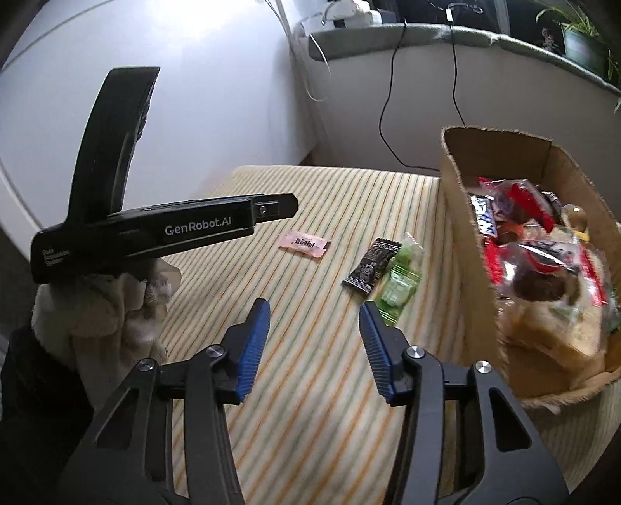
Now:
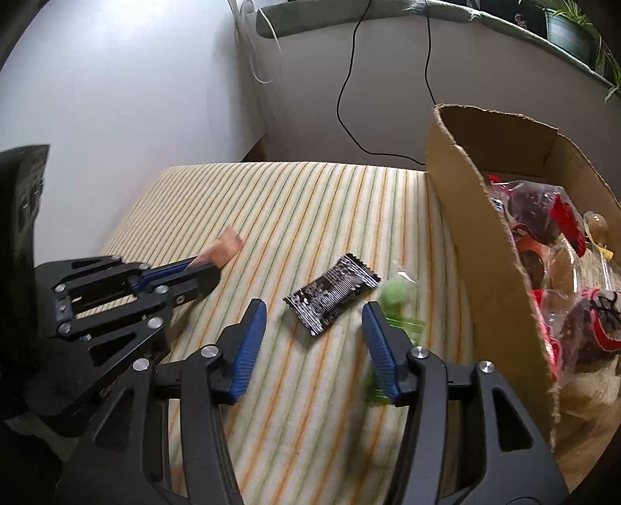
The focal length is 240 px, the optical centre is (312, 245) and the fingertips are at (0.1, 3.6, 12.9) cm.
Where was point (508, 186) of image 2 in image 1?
[494, 184]
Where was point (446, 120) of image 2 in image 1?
[452, 138]
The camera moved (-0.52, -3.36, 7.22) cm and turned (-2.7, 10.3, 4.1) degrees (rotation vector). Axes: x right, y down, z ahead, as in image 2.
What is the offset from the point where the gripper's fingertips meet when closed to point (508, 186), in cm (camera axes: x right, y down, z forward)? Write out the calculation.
Same point in image 1: (494, 184)
Lens distortion: large, but it has little effect on this depth
With the camera's turn undone = (494, 184) rotated by (2.7, -10.3, -4.1) degrees = (431, 169)
Shift in x = 431 - 508 = -77 px
Pixels from centre = 431 - 312 = 119 px
Depth = (focal length × move right - pixels from centre × move ahead) / shift = (240 × (-0.52) - 119 × 7.22) / (-77) = (-124.8 - 859.18) / (-77) = -983.98 / (-77) = 12.8 cm
Right of the camera ≈ 14.4 cm
Down from the camera ≈ -4.3 cm
Offset = (right, down, depth) - fingertips = (14.4, -4.3, 12.8) - (0.1, 3.6, 12.9) = (14.3, -7.9, -0.1) cm
Between the fingers? no
